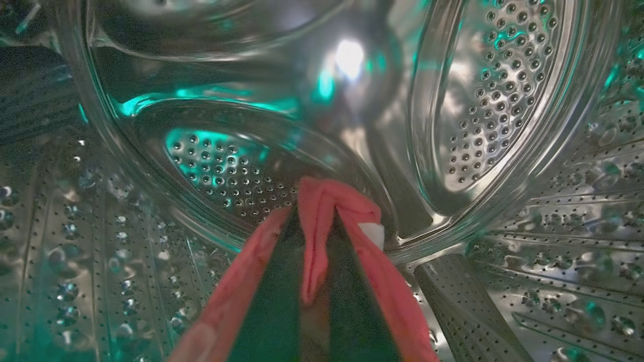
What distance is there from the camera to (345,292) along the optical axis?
67 mm
